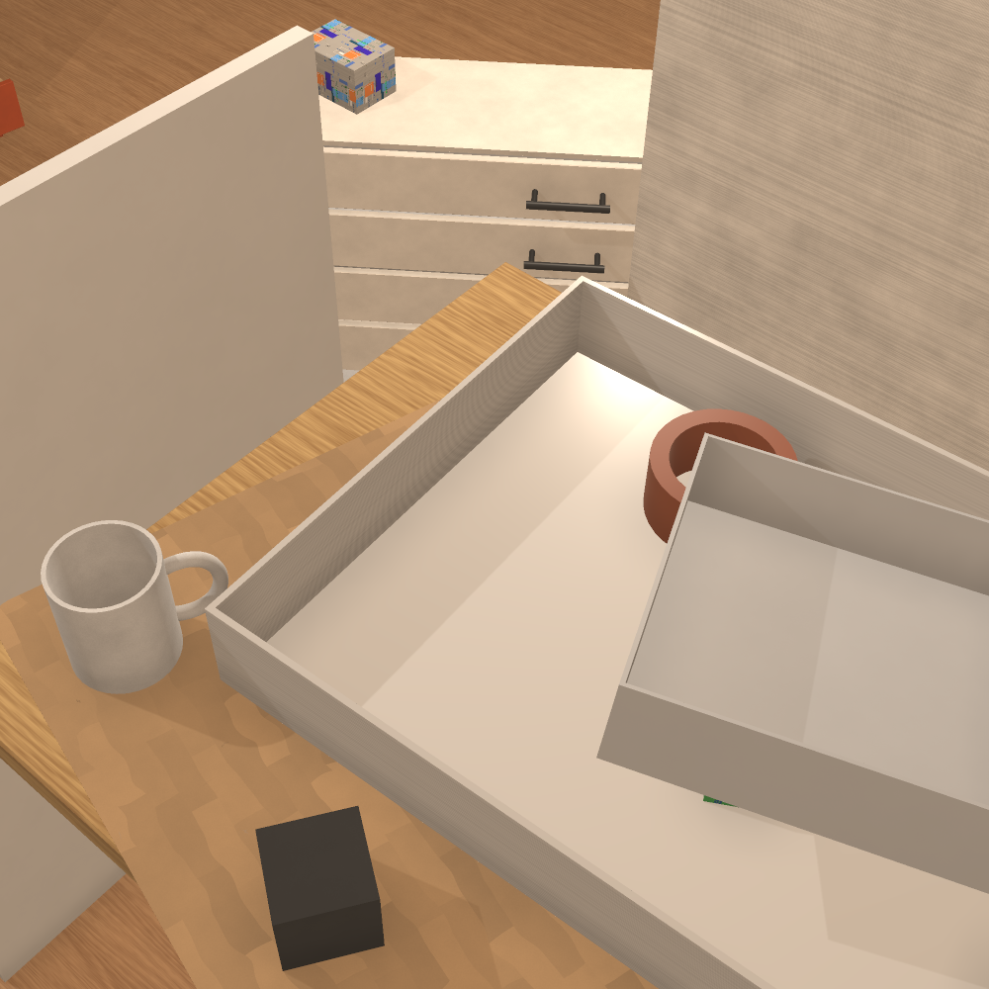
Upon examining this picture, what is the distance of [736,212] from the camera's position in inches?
50.39

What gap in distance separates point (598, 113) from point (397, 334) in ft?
1.412

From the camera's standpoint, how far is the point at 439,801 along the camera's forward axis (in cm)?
80.1

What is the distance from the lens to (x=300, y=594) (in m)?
0.925

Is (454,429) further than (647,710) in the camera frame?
Yes

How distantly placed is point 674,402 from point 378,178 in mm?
890

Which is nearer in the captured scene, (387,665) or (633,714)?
(633,714)

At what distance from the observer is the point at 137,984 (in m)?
1.579

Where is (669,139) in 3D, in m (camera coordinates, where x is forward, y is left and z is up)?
(1.283, -0.160, 0.325)

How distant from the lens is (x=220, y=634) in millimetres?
855

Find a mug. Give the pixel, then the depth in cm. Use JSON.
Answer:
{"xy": [132, 627], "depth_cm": 85.0}

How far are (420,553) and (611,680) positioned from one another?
164mm

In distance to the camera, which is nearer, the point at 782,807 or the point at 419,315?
the point at 782,807

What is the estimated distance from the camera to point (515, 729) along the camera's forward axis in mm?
876

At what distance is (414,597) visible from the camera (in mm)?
944

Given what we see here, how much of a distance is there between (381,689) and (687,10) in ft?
2.143

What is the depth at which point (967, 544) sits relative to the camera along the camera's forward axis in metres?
0.890

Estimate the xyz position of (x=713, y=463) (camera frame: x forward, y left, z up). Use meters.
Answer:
(0.912, -0.143, 0.020)
